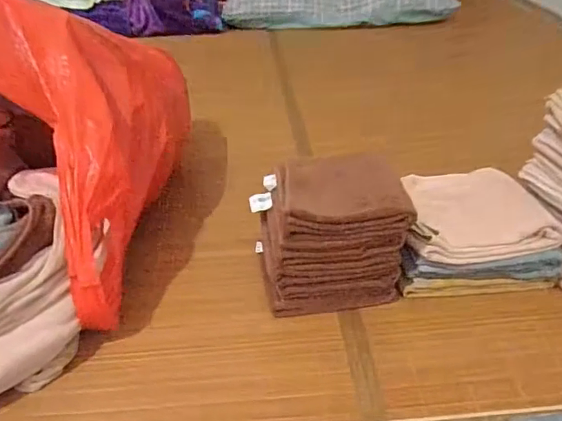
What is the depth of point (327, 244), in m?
0.522
